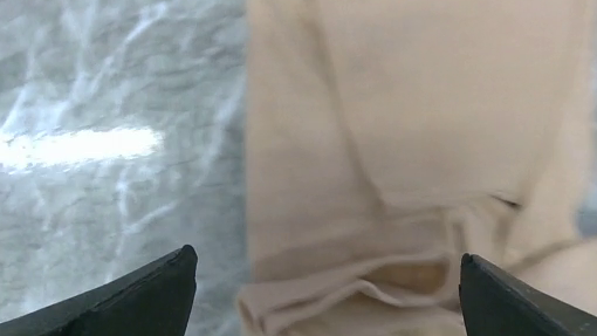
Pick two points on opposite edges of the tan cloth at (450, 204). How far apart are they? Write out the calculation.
Actual size ≈ 19.6 cm
Edge pixels: (248, 204), (577, 204)
Apparent size = 577 - 248 = 329 px
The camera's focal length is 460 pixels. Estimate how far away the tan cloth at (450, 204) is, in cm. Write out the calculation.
Depth = focal length · actual size / apparent size = 460 · 19.6 / 329 = 27.4 cm
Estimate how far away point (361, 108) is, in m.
0.26
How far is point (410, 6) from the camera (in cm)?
26.5
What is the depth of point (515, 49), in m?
0.28
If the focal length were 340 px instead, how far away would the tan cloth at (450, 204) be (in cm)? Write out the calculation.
Depth = focal length · actual size / apparent size = 340 · 19.6 / 329 = 20.3 cm
